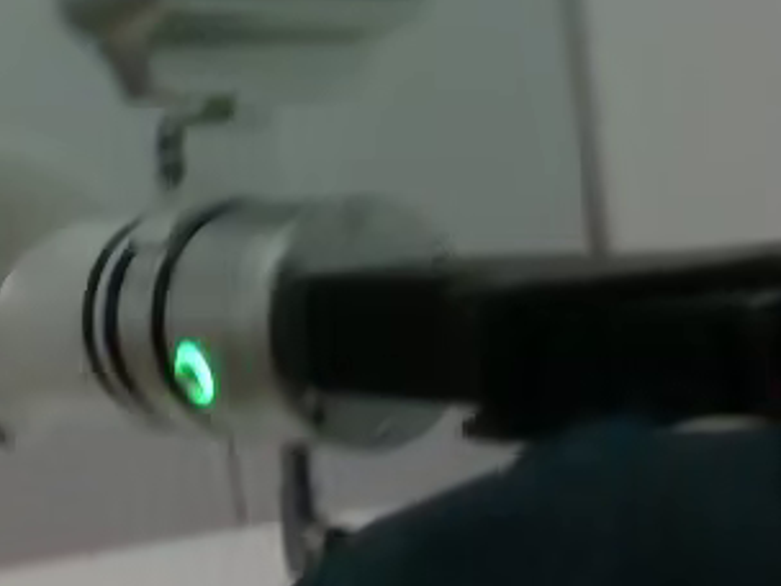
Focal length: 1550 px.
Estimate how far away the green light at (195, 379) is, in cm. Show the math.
Real span ≈ 1.6 cm
Opposite edges: (182, 340), (204, 406)
Span in pixels = √((204 - 182)² + (406 - 340)²) = 70 px
Depth = focal length × real span / span in pixels = 1550 × 1.6 / 70 = 35.4 cm
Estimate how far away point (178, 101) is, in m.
0.395
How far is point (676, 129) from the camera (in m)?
1.239
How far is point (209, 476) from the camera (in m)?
1.541
